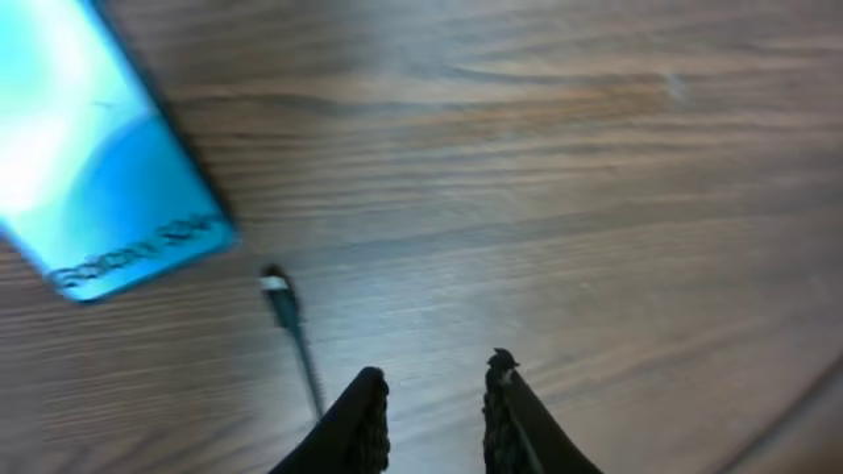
how much further forward from the fingertips to the phone
8 centimeters

What left-right and up-down translation of the end effector aligns it with the phone, leaving depth alone?
left 12 centimeters and up 1 centimeter

